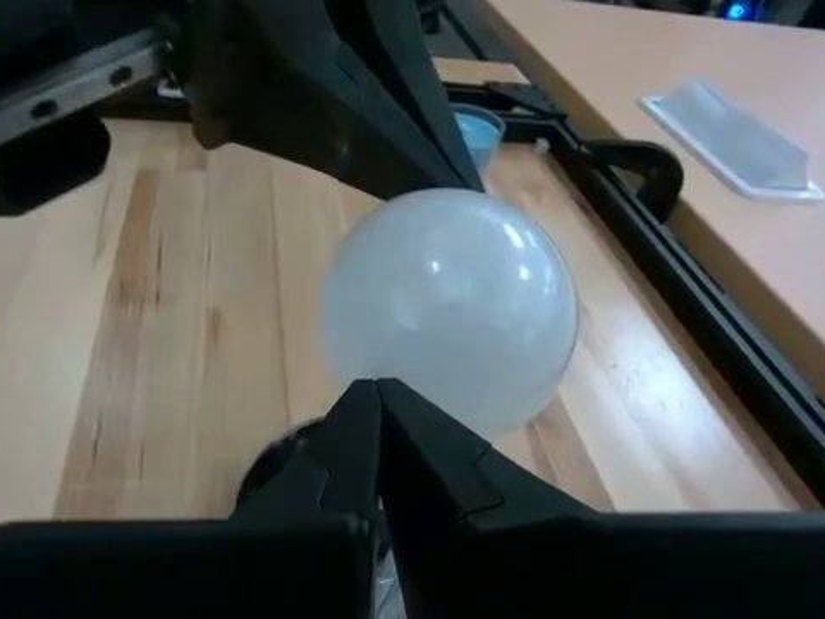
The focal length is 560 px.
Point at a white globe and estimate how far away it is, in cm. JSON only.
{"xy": [451, 312], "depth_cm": 11.8}
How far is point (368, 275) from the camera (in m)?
0.126
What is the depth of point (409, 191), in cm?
14.4
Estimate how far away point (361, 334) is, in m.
0.127
